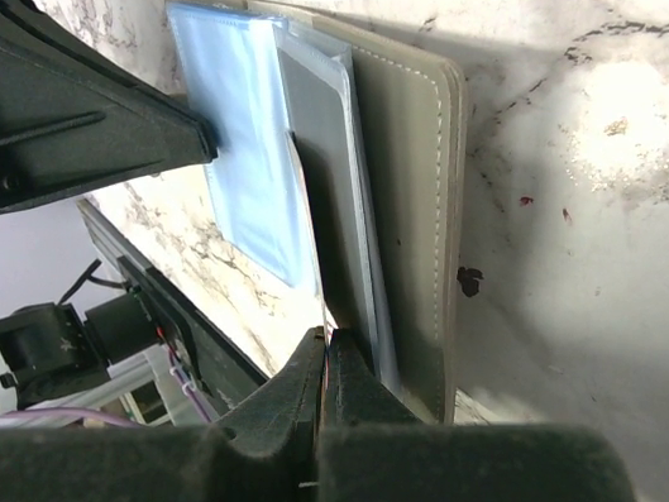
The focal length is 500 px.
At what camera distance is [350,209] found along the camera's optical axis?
0.11 metres

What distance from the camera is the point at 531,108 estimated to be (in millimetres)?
93

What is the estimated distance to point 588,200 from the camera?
0.296 feet

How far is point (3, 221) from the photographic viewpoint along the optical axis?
0.69 meters

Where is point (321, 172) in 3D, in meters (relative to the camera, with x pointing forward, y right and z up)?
(0.129, -0.003, 0.020)

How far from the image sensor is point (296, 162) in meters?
0.14

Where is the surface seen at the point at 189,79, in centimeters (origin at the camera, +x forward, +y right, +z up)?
(18.9, -5.4, 6.4)

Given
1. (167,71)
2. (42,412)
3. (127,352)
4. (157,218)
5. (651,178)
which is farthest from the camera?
(127,352)

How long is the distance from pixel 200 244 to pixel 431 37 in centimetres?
23.3

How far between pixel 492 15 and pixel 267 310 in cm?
19.4

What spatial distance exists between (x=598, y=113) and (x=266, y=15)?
10.0cm

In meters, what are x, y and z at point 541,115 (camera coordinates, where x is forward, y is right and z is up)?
(0.091, 0.039, 0.025)

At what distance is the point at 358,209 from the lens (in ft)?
0.36

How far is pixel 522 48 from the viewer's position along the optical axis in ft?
0.29

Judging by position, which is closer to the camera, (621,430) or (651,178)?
(651,178)

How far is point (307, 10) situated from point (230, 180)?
0.08m

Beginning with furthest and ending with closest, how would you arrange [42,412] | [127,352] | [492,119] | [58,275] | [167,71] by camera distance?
[58,275]
[127,352]
[42,412]
[167,71]
[492,119]

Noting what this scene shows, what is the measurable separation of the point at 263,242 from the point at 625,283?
0.14 m

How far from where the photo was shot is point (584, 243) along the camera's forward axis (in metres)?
0.09

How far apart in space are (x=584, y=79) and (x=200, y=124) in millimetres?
139

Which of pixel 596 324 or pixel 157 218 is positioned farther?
pixel 157 218

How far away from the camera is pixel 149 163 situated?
18.7 centimetres

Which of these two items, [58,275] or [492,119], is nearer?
[492,119]
